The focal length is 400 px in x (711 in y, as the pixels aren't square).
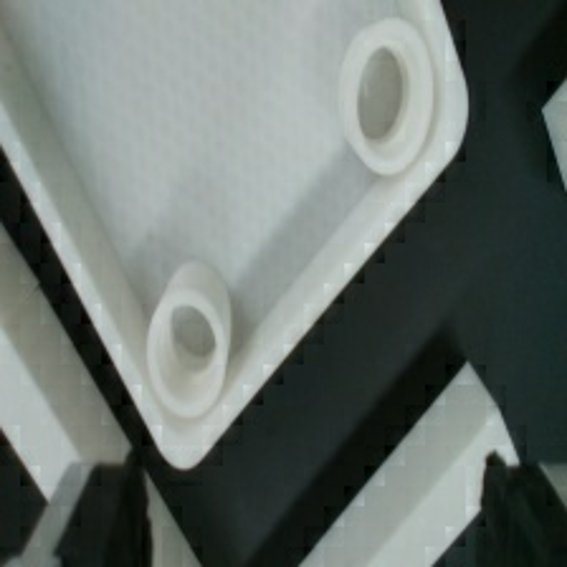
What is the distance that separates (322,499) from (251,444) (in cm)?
4.3

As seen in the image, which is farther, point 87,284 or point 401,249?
point 401,249

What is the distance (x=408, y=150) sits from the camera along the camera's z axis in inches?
6.20

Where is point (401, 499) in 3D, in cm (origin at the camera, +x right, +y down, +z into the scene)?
(5.5, 6.1, 19.6)

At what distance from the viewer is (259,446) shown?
0.21m

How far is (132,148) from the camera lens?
18.1cm

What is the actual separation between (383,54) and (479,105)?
49mm

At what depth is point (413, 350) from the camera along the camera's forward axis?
20.5 centimetres

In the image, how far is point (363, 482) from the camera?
21.6 cm

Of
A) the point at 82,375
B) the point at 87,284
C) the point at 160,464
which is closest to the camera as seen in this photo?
the point at 87,284

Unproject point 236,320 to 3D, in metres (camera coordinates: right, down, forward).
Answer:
(-0.025, 0.011, 0.196)

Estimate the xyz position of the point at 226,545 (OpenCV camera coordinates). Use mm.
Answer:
(-33, 82, 219)

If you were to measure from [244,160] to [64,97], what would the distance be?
7.9 centimetres

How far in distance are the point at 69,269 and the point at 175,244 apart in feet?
0.14

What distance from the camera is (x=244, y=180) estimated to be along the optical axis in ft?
0.61

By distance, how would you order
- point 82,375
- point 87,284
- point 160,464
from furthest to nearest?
1. point 160,464
2. point 82,375
3. point 87,284

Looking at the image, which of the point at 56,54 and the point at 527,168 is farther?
the point at 527,168

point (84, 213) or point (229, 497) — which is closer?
point (84, 213)

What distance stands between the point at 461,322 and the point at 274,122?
111 mm

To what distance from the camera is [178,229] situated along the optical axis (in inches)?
7.38

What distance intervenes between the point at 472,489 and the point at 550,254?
78mm

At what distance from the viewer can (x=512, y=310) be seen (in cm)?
20.5

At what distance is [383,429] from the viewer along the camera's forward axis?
21.2cm
